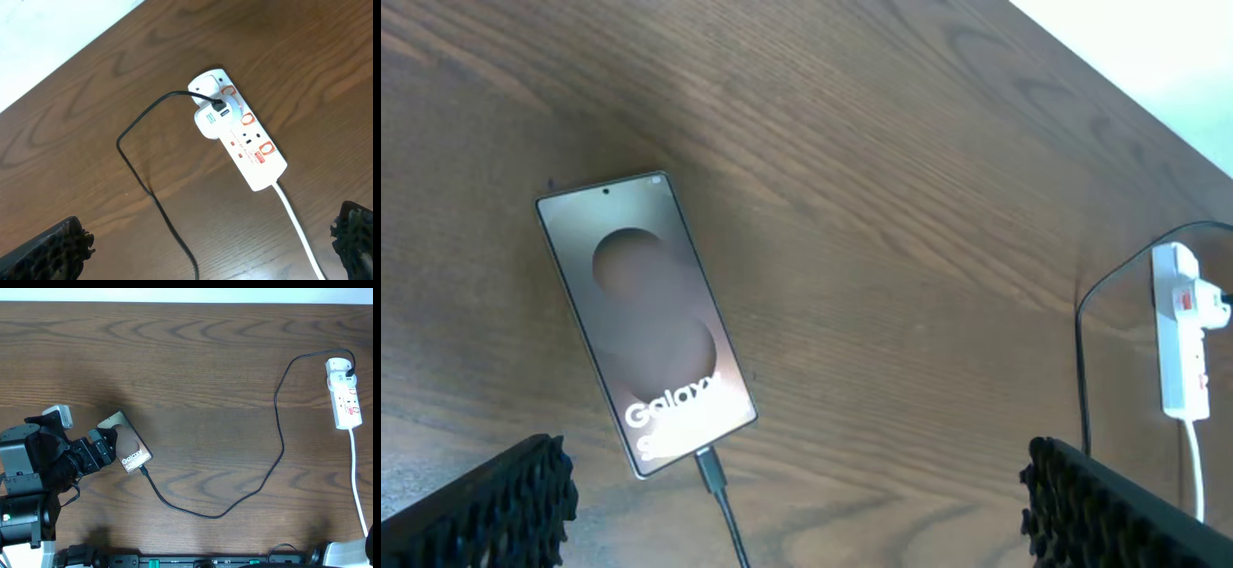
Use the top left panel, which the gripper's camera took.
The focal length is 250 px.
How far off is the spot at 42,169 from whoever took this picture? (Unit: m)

approx. 0.534 meters

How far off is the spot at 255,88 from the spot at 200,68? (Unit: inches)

approx. 4.1 inches

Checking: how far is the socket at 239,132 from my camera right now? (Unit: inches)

approx. 15.2 inches

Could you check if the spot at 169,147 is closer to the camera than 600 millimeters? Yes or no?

yes

